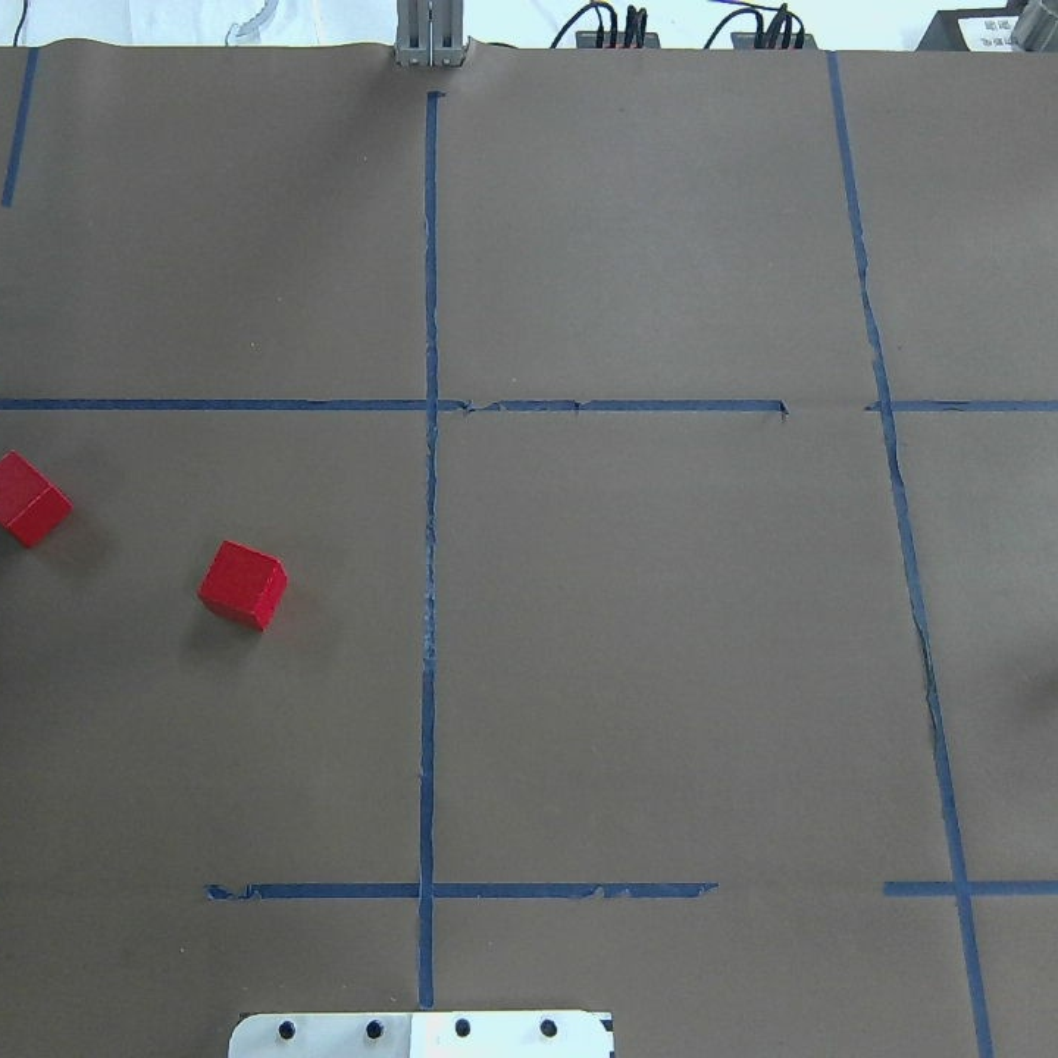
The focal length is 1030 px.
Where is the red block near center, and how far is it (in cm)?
(243, 584), 78.8 cm
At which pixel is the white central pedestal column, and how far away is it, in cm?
(297, 1033), 71.1 cm
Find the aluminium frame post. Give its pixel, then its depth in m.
(428, 34), 0.989 m
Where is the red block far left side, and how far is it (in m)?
(31, 507), 0.807 m
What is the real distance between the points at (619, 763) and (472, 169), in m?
0.573
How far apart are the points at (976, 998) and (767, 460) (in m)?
0.435
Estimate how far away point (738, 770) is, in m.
0.790
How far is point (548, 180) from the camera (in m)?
0.986
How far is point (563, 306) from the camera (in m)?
0.938
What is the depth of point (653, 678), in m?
0.816
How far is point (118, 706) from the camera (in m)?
0.801
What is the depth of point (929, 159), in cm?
99.3
